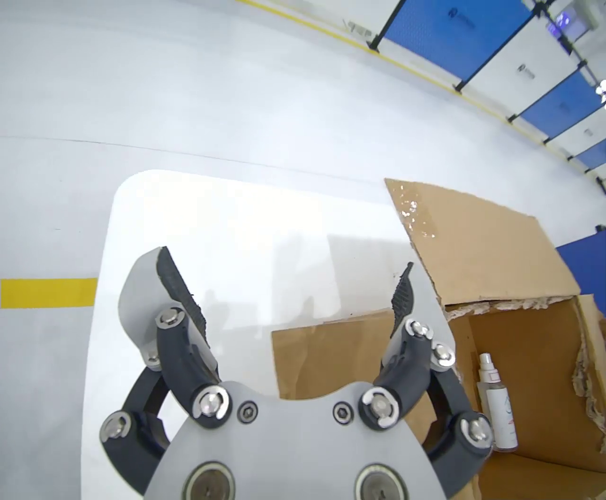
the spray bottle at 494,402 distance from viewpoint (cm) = 31
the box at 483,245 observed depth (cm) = 20
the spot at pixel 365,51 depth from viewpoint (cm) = 213
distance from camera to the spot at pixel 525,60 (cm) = 230
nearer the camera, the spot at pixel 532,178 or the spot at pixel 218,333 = spot at pixel 218,333
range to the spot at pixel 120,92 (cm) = 103
